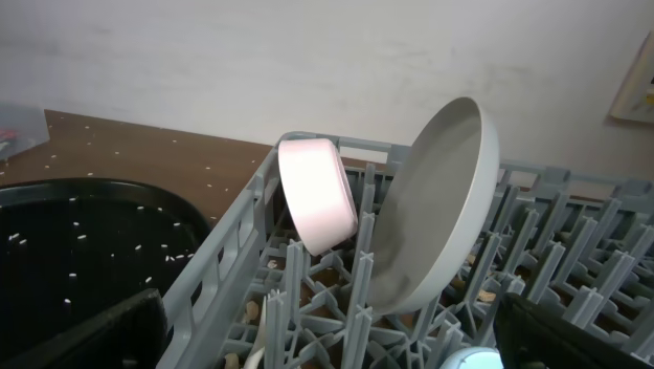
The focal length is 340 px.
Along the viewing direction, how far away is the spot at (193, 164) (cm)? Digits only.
55.4

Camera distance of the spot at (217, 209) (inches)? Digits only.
17.5

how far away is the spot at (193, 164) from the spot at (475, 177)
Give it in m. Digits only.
0.470

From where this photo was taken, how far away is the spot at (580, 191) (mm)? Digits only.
423

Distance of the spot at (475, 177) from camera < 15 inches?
Yes

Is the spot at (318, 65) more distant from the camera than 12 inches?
Yes

